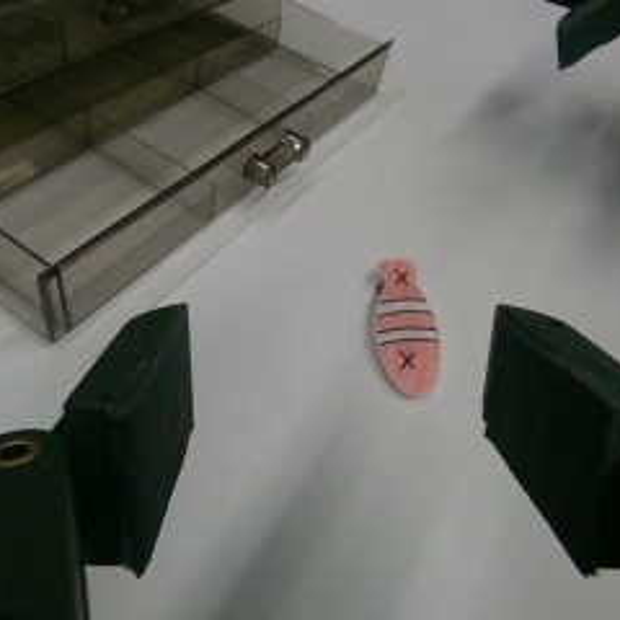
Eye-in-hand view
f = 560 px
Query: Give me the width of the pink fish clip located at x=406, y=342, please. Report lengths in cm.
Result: Close to 2.2 cm.
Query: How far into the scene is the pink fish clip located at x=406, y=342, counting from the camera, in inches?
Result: Somewhere near 7.6 in.
